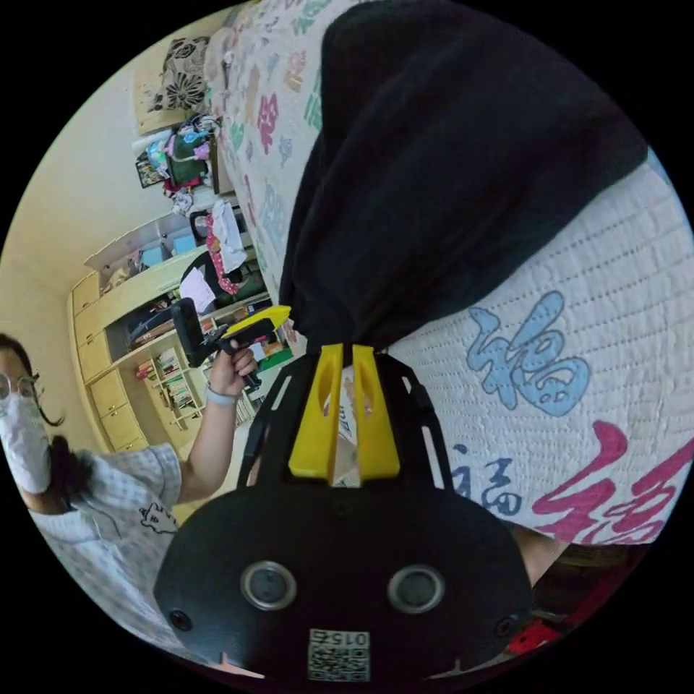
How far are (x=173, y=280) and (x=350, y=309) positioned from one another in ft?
5.998

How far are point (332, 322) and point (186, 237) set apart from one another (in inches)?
81.73

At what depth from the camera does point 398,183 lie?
7.9cm

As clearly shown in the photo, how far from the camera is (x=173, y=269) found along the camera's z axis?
120.6 centimetres

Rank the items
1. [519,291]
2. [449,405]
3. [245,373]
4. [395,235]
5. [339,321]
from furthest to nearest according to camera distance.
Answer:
[245,373] > [339,321] > [449,405] > [395,235] > [519,291]

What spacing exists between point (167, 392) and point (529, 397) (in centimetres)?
222.6

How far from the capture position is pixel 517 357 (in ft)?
0.246

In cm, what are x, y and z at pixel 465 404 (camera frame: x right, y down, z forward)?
(7.4, 3.3, 11.3)

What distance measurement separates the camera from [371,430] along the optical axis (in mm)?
72

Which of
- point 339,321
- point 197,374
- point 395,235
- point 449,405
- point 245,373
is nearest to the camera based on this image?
point 395,235

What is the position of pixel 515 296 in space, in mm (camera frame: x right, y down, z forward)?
(70, -23, 67)

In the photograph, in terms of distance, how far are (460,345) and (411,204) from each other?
7.8 cm

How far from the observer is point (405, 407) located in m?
0.080

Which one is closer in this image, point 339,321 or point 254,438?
point 254,438

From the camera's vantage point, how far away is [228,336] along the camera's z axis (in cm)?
26.6

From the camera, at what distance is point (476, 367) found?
0.098m

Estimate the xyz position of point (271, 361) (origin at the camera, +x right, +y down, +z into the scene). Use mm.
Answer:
(-672, 83, 1691)

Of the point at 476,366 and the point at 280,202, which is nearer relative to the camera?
the point at 476,366

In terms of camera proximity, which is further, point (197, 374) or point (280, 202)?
point (197, 374)

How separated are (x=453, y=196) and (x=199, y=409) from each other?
2112mm

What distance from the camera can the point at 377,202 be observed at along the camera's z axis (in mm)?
96

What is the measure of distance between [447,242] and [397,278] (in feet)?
0.120

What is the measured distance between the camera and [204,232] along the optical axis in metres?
0.877
